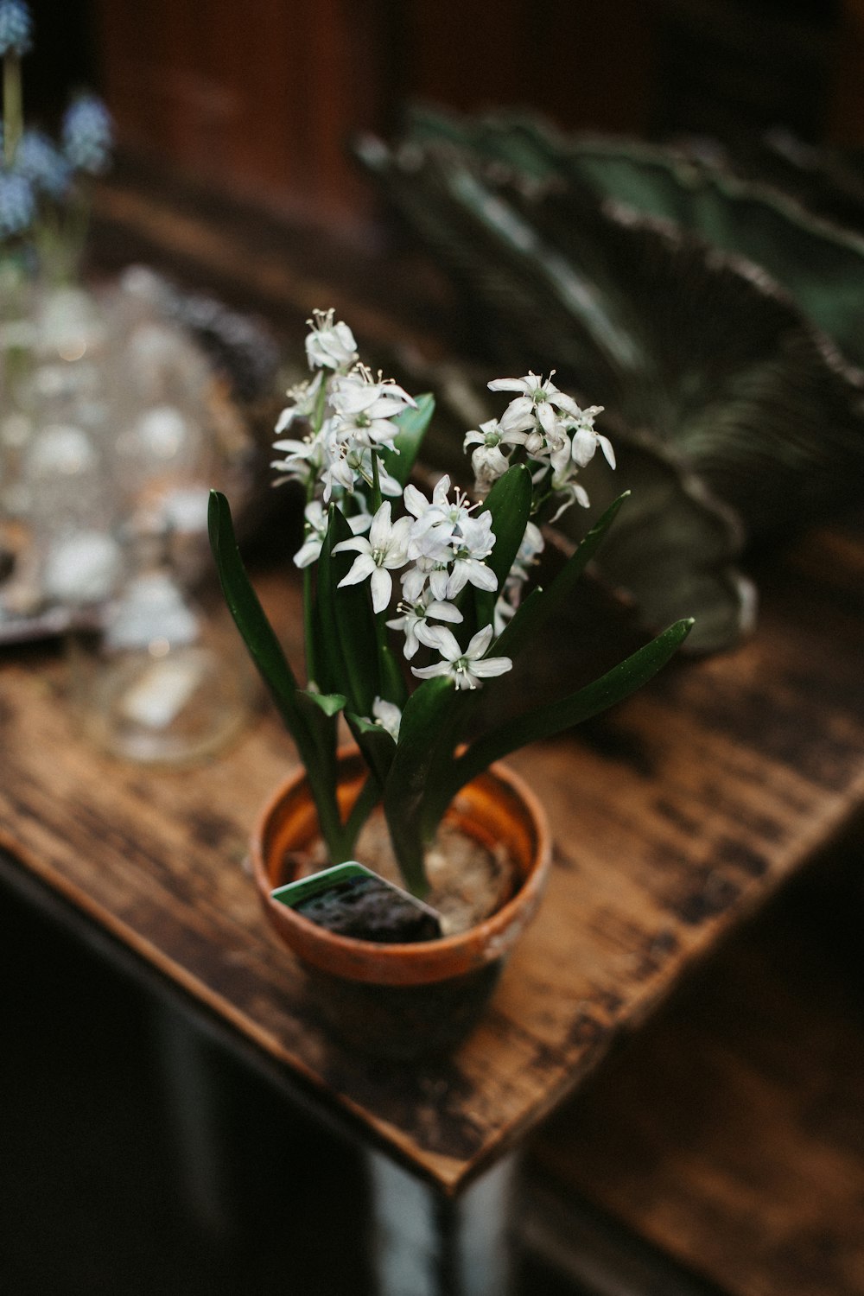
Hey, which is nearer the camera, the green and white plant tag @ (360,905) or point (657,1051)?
the green and white plant tag @ (360,905)
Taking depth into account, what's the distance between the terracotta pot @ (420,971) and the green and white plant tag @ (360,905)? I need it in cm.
3.1 centimetres
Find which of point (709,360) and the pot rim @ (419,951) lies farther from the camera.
point (709,360)
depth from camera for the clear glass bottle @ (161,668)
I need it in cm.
91.1 centimetres
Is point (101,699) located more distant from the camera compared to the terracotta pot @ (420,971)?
yes
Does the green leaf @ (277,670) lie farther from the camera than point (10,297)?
no
